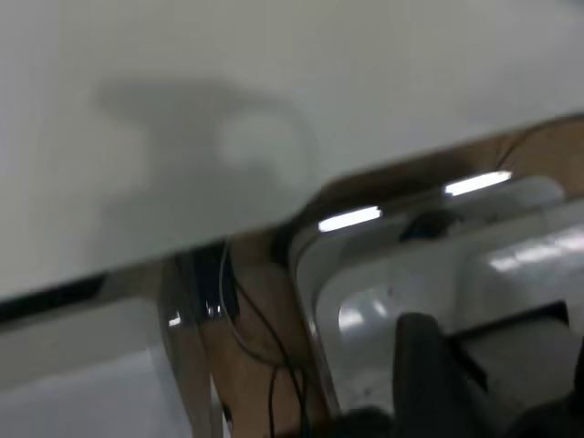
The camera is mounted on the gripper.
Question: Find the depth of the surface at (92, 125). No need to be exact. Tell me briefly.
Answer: The depth of the surface at (92, 125) is 42 cm.

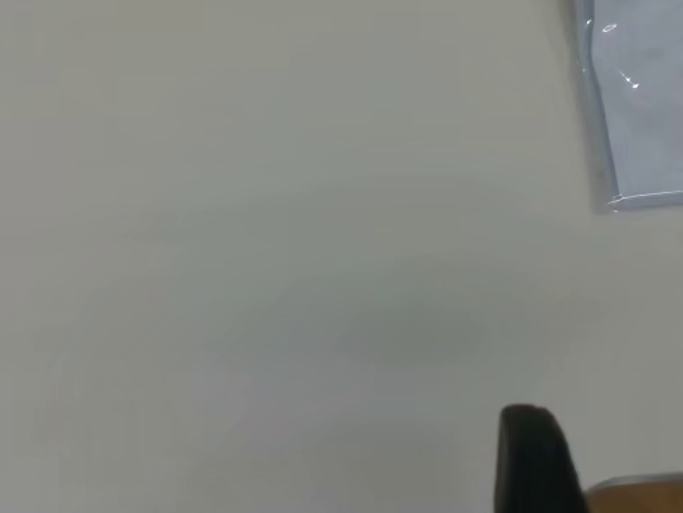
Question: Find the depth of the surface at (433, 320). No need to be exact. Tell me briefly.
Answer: The depth of the surface at (433, 320) is 51 cm.

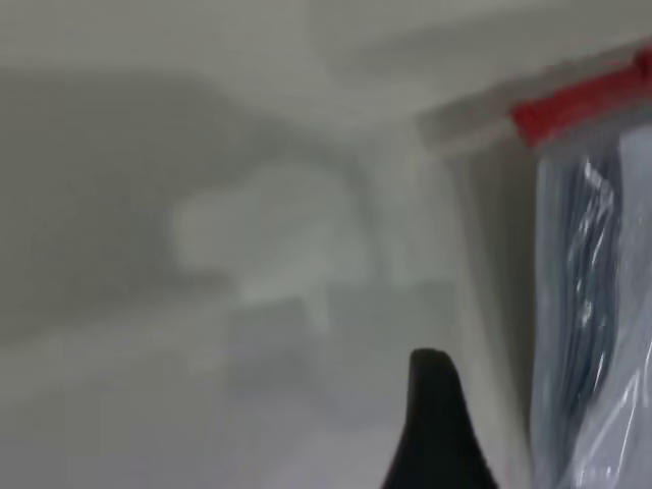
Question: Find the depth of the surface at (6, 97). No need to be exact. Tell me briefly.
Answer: The depth of the surface at (6, 97) is 15 cm.

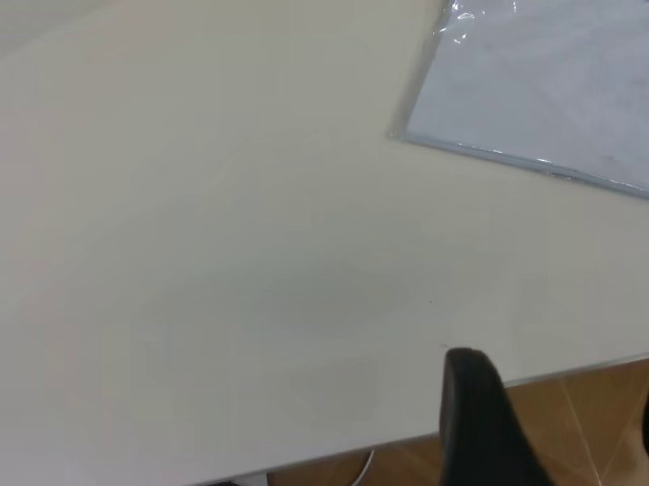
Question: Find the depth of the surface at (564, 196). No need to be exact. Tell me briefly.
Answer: The depth of the surface at (564, 196) is 53 cm.

